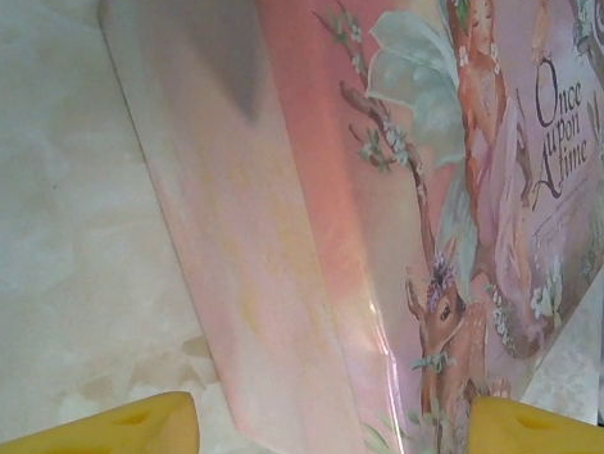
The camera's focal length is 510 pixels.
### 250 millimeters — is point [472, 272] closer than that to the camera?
yes

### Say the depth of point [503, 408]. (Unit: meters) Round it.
0.08 meters

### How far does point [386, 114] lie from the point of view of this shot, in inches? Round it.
5 inches

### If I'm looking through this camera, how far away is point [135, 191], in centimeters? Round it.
17 centimeters

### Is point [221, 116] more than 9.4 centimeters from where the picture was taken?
yes

